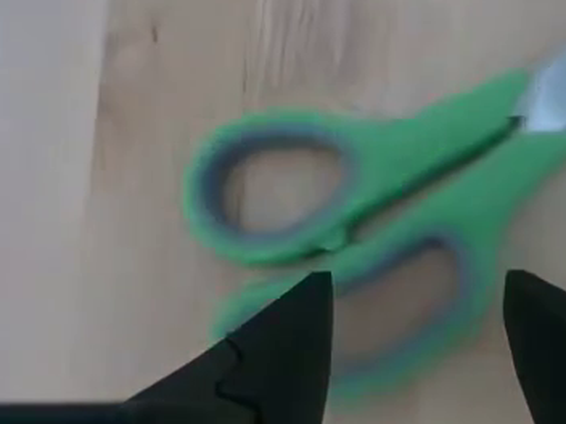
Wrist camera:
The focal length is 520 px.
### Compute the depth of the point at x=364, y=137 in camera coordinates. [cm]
Roughly 12.6 centimetres from the viewpoint.

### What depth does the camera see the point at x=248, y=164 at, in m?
0.140 metres.

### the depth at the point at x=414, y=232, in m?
Depth: 0.119 metres.

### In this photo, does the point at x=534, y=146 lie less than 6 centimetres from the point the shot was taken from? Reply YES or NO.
NO.

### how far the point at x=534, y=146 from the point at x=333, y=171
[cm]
Close to 4.9 centimetres.

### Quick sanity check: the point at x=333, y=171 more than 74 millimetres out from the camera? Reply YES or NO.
YES.

